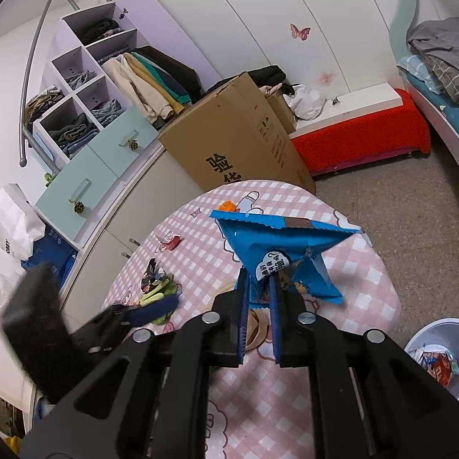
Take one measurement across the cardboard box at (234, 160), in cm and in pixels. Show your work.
Actual span ≈ 52.8 cm
Opposite edges: (198, 184), (284, 129)
Span in pixels = √((284 - 198)² + (184 - 129)²) = 102 px
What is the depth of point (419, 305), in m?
0.637
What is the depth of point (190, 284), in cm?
29.8
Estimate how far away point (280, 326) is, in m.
0.078
